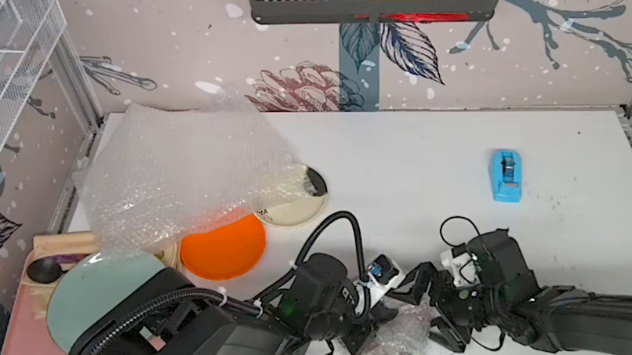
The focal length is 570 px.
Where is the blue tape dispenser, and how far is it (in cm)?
(508, 171), 108.4 cm
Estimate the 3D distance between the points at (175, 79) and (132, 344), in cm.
79.3
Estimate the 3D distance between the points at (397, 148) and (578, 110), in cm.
42.2
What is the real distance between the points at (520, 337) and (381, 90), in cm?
66.0
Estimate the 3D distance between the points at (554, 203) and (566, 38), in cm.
33.4
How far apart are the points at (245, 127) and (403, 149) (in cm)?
33.1
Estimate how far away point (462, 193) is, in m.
1.093
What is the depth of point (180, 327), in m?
0.547
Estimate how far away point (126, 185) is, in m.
1.030
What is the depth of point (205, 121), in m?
1.208
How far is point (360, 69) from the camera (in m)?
1.205
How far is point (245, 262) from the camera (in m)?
0.986
